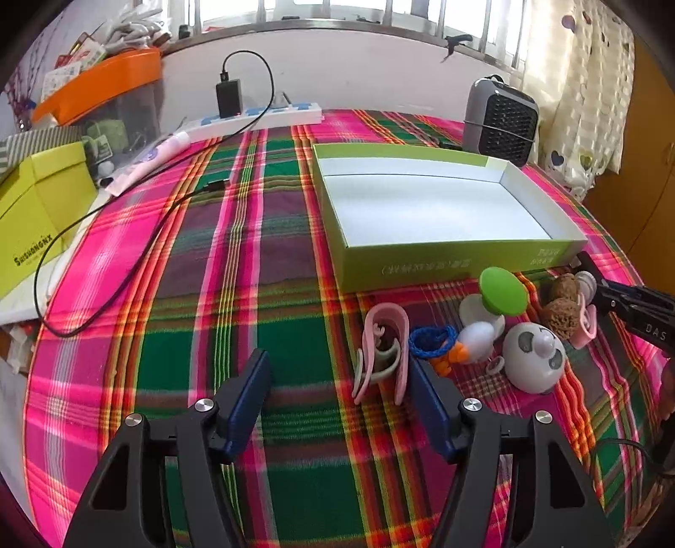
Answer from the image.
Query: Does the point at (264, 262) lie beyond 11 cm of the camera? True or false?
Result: true
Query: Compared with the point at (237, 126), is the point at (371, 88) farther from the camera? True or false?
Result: true
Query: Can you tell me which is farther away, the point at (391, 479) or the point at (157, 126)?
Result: the point at (157, 126)
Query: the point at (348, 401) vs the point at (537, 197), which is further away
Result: the point at (537, 197)
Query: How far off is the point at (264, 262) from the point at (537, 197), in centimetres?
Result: 29 cm
